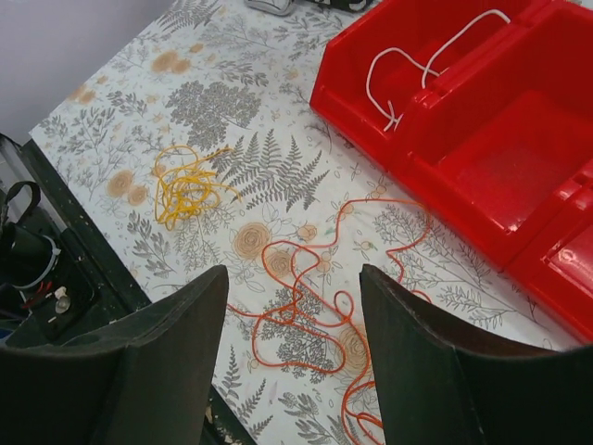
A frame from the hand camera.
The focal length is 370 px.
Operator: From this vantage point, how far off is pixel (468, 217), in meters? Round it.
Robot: 0.27 m, roughly.
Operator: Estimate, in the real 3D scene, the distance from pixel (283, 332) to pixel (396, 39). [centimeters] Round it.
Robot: I'd say 31 cm.
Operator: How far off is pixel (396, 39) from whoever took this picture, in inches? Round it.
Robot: That's 15 in.
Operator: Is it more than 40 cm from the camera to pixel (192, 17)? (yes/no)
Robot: yes
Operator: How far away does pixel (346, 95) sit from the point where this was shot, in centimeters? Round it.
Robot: It's about 38 cm away.
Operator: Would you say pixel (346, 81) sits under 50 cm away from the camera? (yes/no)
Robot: yes
